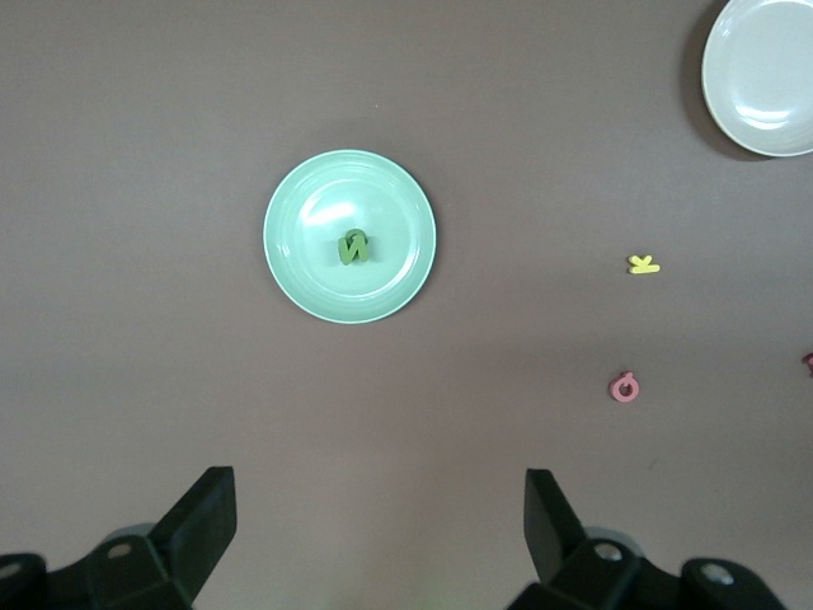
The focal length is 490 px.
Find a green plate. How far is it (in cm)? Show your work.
Location: (348, 231)
Edges: (349, 150), (349, 323)
Apparent size = 323 - 150 = 173 px
True size ≈ 20.0 cm
Depth = focal length · true size / apparent size = 490 · 20.0 / 173 = 56.6 cm
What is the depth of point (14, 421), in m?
0.632
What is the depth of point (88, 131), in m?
0.575
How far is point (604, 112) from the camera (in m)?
0.572
